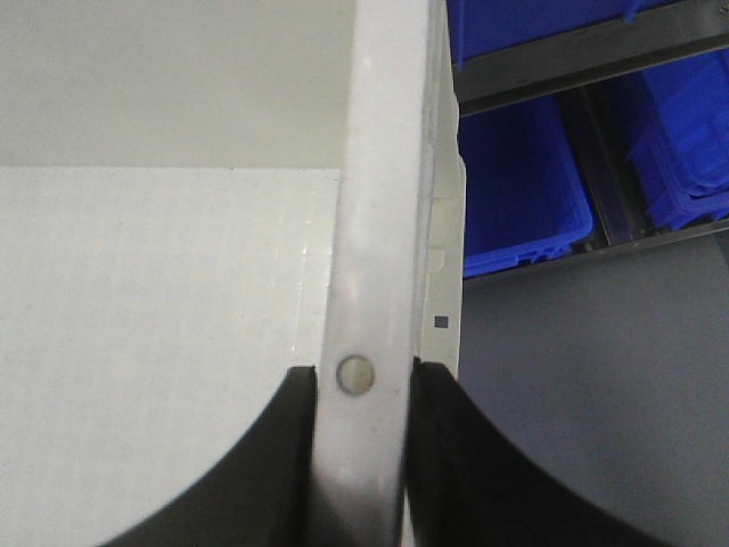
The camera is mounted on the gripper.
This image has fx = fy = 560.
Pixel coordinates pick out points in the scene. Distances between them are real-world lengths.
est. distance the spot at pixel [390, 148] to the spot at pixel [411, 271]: 1.0in
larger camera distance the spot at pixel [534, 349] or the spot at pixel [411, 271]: The spot at pixel [534, 349]
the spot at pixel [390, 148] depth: 4.1in
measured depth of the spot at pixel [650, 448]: 40.7in
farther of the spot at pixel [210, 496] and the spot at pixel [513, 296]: The spot at pixel [513, 296]
